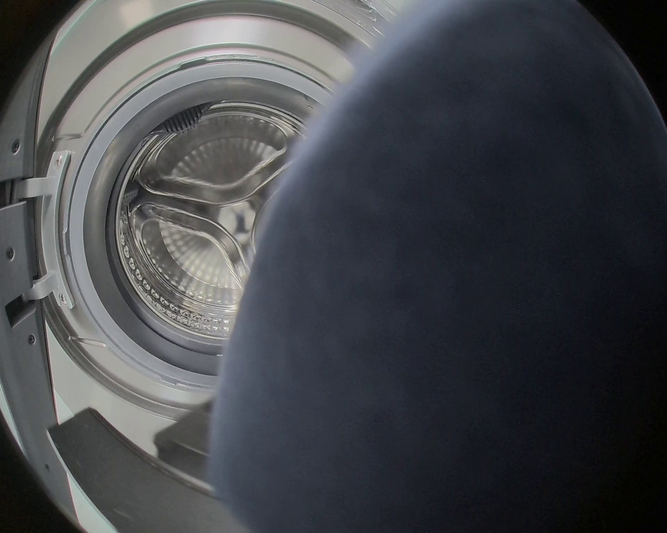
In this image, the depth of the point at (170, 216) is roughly 29.3 cm.
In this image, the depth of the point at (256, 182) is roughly 35.5 cm.
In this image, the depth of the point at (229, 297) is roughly 41.7 cm.
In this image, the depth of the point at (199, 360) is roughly 16.7 cm.
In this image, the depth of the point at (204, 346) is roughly 19.0 cm.
